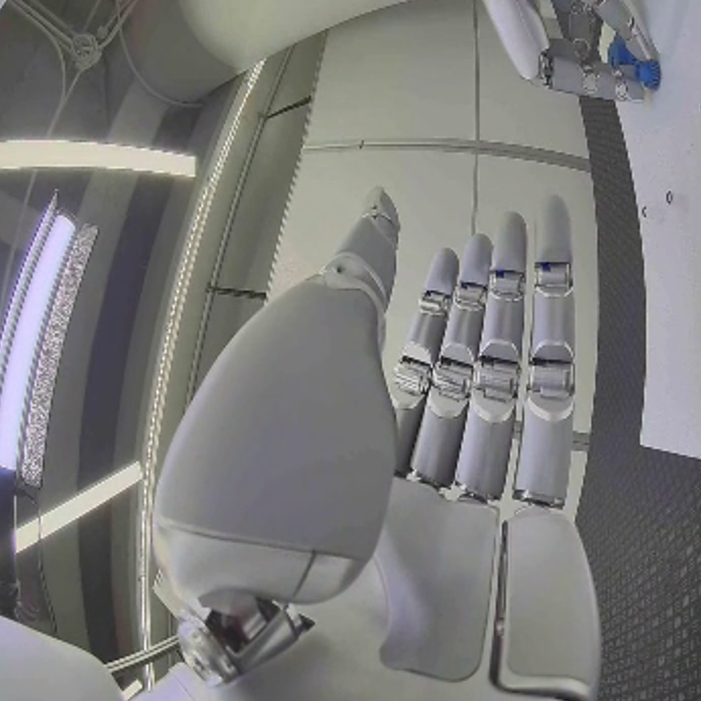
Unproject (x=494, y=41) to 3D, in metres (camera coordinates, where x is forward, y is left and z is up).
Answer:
(0.903, -0.732, 1.222)

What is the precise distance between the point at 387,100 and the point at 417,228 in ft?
1.95

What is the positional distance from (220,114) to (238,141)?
0.23 meters

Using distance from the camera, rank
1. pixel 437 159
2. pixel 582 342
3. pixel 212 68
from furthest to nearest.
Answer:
pixel 212 68 → pixel 437 159 → pixel 582 342

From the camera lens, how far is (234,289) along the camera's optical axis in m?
1.70

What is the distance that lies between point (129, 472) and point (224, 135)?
186.7cm

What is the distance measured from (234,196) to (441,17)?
1.66 m

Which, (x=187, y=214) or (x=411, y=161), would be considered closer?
(x=411, y=161)

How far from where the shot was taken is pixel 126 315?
5.667ft

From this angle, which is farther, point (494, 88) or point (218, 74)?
point (218, 74)

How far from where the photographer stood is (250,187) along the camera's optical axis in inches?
67.96

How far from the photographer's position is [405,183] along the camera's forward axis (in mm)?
1060

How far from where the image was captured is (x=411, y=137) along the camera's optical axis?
1055 mm

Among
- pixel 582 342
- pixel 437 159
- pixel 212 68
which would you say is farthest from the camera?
pixel 212 68

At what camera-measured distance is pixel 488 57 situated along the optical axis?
918mm

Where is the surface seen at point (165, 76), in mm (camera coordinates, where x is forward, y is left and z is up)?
(1402, 1455, 1655)

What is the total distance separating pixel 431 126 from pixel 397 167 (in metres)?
0.23

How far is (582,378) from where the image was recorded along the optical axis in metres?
0.80

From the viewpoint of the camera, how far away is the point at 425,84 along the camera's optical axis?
1036mm

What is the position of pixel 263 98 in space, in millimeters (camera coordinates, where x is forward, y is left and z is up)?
(1740, 706, 1583)

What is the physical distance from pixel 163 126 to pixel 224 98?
0.63 m

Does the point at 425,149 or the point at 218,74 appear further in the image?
the point at 218,74

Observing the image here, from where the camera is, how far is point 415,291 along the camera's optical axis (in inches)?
39.42
